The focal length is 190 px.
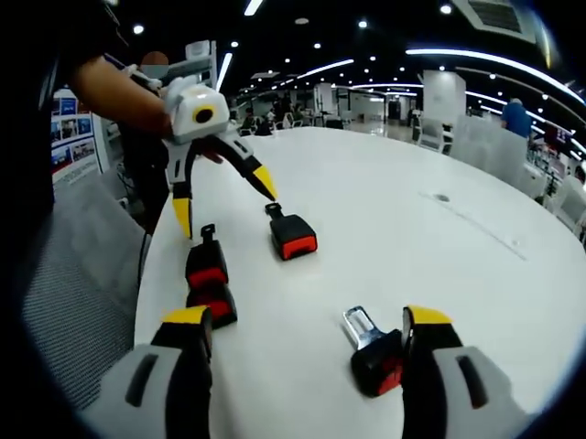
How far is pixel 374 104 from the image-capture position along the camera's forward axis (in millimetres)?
4773

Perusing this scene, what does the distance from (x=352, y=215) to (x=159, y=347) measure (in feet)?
1.024

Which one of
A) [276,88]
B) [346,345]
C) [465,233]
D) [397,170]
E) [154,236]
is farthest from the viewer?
[276,88]

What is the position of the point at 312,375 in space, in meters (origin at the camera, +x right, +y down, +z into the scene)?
(0.010, 0.123, 0.123)

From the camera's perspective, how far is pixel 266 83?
5.126 meters

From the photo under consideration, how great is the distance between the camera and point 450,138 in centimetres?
203.1

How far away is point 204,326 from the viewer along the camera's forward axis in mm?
89

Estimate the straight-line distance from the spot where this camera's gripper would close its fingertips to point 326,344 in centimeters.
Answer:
5.3

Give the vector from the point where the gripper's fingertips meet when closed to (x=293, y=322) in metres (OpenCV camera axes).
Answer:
(-0.011, 0.032, 0.044)

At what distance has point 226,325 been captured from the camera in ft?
0.545

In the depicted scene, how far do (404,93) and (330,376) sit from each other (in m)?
6.478

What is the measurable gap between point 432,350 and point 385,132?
18.889ft

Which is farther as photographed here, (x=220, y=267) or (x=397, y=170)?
(x=397, y=170)

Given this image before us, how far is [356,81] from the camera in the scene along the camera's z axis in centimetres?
468.6

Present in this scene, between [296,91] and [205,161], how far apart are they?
610.3 cm

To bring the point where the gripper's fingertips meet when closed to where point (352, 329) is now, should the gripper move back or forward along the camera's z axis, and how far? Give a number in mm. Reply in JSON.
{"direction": "forward", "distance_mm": 26}

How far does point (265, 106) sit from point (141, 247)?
6.353m

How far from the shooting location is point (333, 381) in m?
0.116

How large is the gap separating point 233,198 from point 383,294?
0.362 meters

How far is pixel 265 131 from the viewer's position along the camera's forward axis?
1331mm

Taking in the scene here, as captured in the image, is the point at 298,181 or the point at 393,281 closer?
the point at 393,281

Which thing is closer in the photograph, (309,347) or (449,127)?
(309,347)

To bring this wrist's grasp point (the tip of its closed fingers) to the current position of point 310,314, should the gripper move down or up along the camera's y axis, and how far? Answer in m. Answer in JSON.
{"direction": "down", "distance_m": 0.026}

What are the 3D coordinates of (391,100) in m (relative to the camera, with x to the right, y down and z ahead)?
(2.756, -3.778, 4.487)

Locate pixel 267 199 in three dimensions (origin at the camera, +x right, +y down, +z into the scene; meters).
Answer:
(-0.067, -0.051, 0.393)

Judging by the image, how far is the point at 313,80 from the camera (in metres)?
5.016

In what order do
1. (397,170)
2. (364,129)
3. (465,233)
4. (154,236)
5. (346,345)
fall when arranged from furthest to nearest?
(364,129) → (397,170) → (154,236) → (465,233) → (346,345)
